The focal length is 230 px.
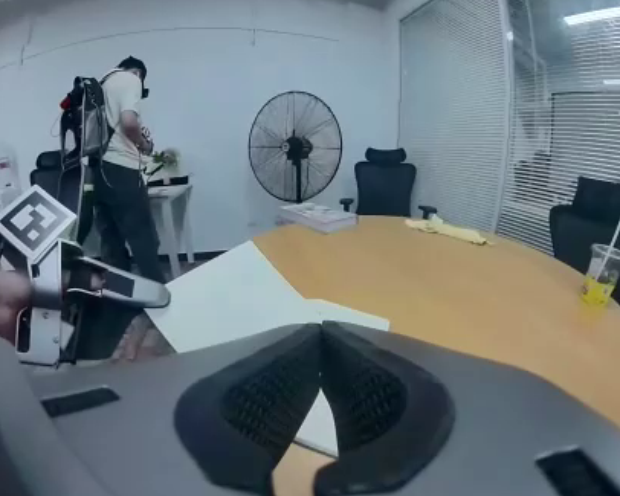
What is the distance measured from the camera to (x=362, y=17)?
1545mm

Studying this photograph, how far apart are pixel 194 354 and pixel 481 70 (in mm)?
1773

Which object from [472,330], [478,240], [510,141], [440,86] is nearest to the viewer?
[472,330]

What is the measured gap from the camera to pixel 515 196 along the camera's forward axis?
100.0cm

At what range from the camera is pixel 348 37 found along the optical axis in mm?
1610

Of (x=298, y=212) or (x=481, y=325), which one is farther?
(x=298, y=212)

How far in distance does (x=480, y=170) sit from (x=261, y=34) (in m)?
2.071

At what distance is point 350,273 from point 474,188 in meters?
1.281

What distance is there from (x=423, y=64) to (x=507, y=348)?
2.036 m

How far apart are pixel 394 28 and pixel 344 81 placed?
0.767m

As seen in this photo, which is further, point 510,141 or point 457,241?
point 510,141

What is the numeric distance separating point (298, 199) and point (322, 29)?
5.420 feet

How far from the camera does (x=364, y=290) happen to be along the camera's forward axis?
444 mm

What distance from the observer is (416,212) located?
1796mm

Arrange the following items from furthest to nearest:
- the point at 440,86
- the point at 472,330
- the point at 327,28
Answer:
1. the point at 327,28
2. the point at 440,86
3. the point at 472,330

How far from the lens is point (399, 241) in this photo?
2.246 ft

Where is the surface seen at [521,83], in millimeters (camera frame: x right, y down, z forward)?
(1164, -853, 757)

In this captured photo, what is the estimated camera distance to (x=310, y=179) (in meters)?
1.597

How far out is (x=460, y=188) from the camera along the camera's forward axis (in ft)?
4.398

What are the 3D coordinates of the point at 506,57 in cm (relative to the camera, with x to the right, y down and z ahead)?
(111.1, -102.7, 75.0)

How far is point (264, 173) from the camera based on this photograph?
155.3 centimetres

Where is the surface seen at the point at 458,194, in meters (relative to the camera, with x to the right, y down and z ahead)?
(1.018, -0.337, 1.362)

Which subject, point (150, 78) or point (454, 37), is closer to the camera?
point (454, 37)
